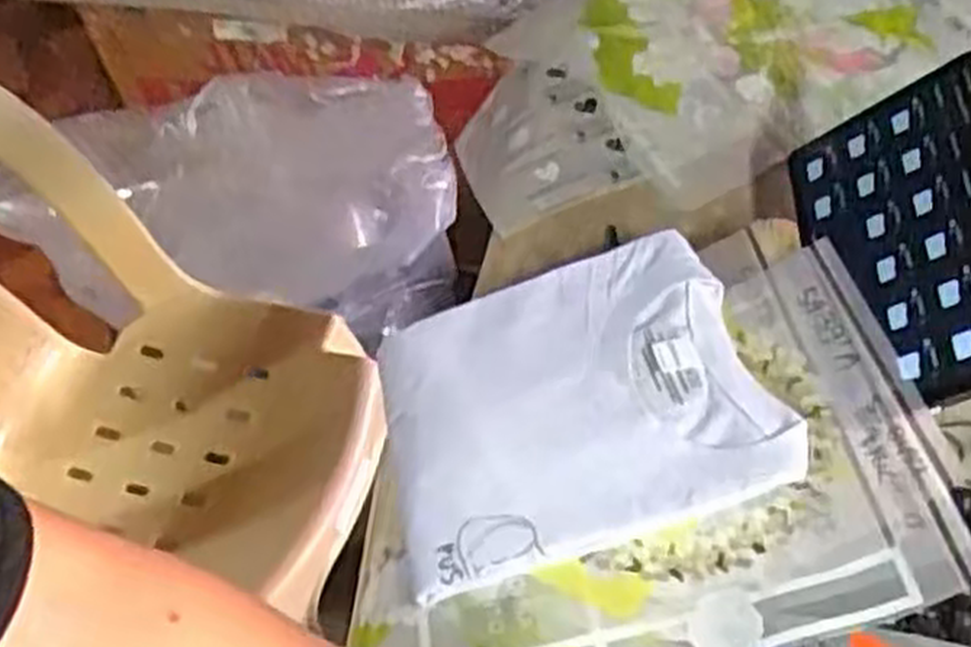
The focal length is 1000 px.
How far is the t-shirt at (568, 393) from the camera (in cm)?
69.5
